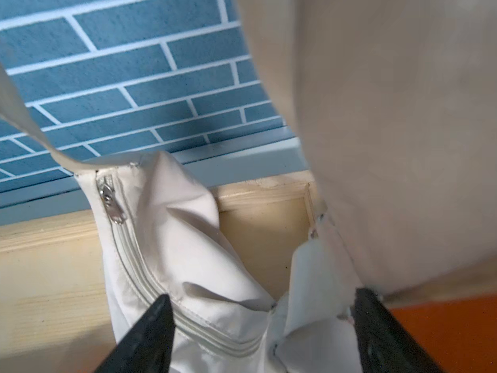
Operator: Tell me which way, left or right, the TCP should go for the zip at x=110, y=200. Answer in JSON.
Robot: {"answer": "left"}
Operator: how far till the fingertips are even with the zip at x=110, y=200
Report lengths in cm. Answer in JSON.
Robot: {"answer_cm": 8.4}
